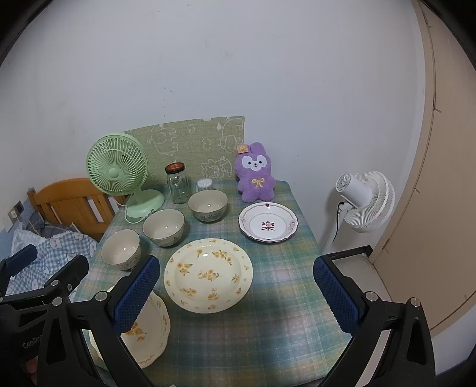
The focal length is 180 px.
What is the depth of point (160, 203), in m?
0.665
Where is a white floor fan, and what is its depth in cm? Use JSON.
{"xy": [367, 194], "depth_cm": 62.0}
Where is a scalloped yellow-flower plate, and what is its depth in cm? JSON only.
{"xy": [208, 274], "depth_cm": 41.5}
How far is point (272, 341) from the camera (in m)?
0.281
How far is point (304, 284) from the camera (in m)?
0.383
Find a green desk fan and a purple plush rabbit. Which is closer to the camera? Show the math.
Green desk fan: at (116, 160), depth: about 43.7 cm
Purple plush rabbit: at (256, 183), depth: about 63.2 cm
Comparison: 43.7 < 63.2
Closer: green desk fan
